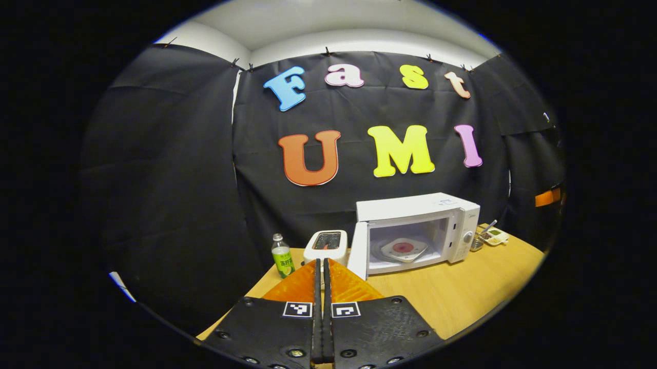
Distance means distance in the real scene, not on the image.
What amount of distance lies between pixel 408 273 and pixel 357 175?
53.3 centimetres

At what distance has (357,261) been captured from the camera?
0.225 m

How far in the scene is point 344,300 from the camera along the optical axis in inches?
2.92

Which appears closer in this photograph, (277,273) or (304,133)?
(277,273)

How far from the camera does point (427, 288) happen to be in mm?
329

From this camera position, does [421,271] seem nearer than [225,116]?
Yes

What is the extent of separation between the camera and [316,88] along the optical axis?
2.405 ft

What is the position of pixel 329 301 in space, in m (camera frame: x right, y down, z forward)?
(0.001, 0.073, 0.071)

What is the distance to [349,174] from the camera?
0.760 metres

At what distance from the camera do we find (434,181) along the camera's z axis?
0.730m

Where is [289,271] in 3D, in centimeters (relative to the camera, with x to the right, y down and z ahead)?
(-11.9, 29.9, 43.7)

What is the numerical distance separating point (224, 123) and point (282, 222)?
2.100 ft

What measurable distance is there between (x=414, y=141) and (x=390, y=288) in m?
0.757

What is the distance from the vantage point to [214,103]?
0.569 metres

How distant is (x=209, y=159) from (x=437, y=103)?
1252mm

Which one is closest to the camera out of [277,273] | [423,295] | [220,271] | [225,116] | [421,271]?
[423,295]

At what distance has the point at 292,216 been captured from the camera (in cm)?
74.8

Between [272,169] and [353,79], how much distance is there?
0.709m

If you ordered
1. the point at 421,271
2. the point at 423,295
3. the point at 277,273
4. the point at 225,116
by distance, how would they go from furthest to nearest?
the point at 225,116 → the point at 277,273 → the point at 421,271 → the point at 423,295

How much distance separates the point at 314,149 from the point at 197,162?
0.549m

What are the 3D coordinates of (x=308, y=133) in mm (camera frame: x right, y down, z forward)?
(-94, -294, 748)

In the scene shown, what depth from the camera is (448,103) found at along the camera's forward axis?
665mm

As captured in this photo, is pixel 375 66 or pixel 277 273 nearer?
pixel 277 273
